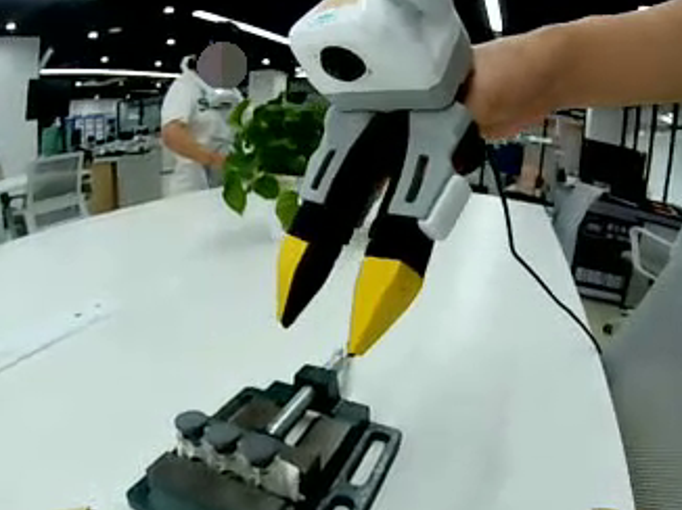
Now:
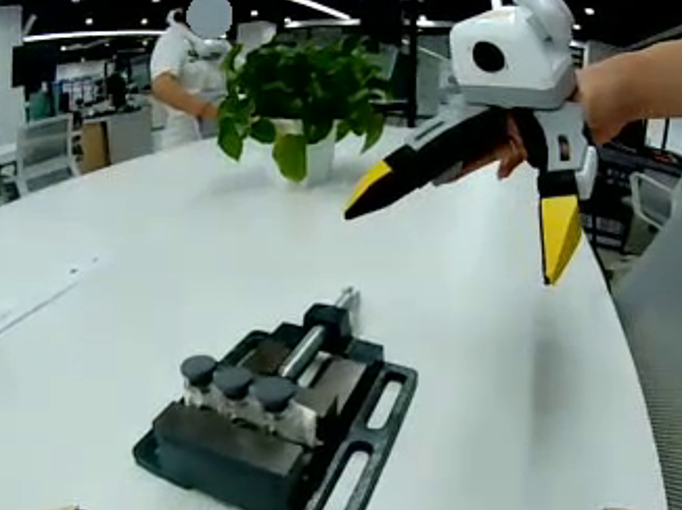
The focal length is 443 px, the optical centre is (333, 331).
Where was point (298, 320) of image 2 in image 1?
[289, 380]
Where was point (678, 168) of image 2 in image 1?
[678, 220]
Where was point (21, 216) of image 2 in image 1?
[29, 254]
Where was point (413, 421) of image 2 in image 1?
[395, 477]
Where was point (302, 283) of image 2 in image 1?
[294, 344]
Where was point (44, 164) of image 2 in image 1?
[54, 200]
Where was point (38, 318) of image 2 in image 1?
[41, 359]
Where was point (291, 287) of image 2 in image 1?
[286, 345]
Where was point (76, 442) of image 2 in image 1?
[73, 481]
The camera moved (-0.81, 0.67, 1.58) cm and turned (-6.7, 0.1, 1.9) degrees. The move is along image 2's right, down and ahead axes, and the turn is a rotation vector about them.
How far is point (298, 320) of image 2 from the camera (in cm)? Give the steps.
Same point in image 1: (289, 380)
Lens distortion: small
With the camera's turn undone = (289, 380) rotated by (6.7, -0.1, -1.9) degrees = (289, 329)
Shift in x = 289 - 298 = -9 px, too small to triangulate
Estimated depth: about 38.3 cm
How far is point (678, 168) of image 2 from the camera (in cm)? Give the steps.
Same point in image 1: (678, 220)
Lens distortion: too large to triangulate
Estimated depth: about 207.5 cm
